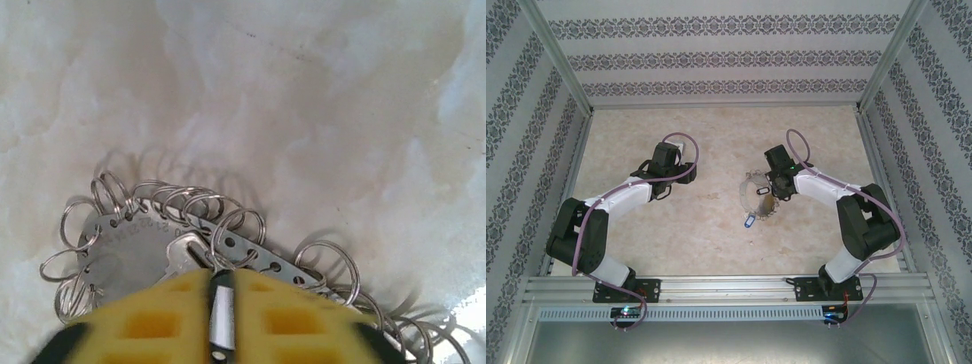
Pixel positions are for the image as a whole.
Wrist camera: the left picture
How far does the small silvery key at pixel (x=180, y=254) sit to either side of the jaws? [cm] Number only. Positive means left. +1.7
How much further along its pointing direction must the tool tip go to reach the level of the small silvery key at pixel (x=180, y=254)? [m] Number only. 0.041
